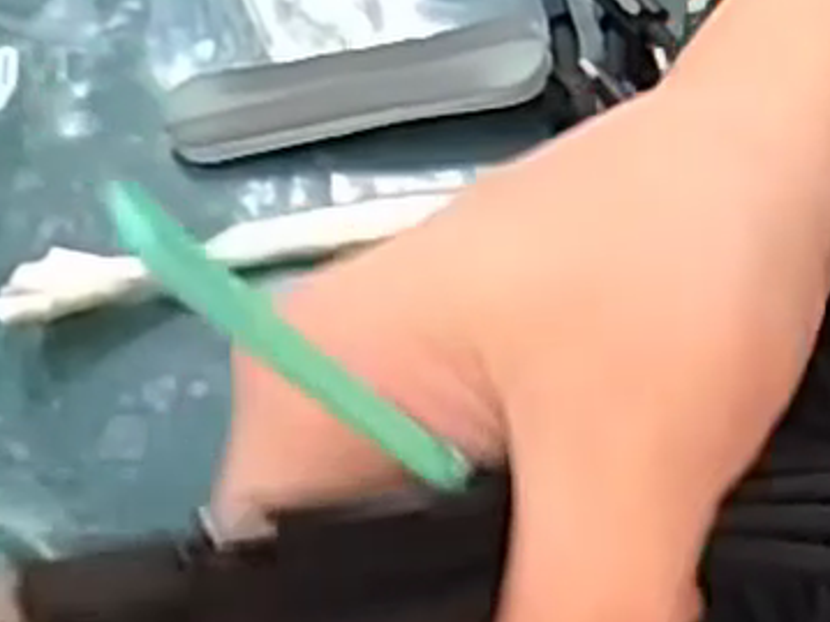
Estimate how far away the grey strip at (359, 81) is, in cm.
34.8
